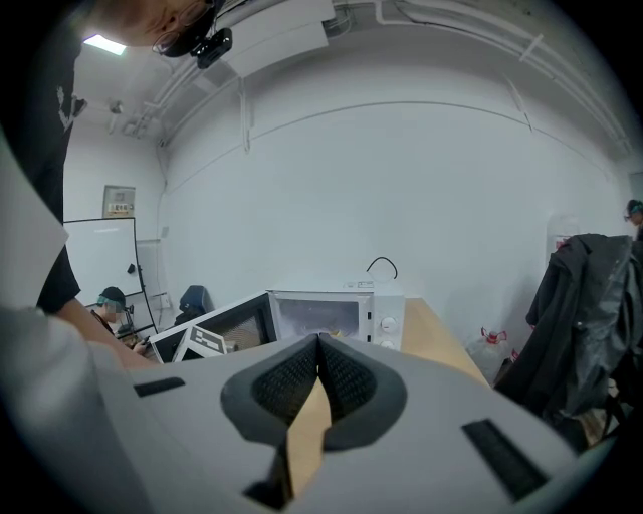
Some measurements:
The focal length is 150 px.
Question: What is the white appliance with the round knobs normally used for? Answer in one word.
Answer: Heating

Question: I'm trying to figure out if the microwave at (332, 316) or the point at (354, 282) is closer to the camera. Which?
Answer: the point at (354, 282)

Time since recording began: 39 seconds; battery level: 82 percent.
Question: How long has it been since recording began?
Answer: 39 seconds

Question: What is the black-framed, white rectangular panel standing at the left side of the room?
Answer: It is a whiteboard.

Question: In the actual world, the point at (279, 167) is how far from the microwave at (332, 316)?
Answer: 102.2 centimeters

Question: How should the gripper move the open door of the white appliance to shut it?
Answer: Push it gently on its hinge.

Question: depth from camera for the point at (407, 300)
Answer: 86.9 centimeters

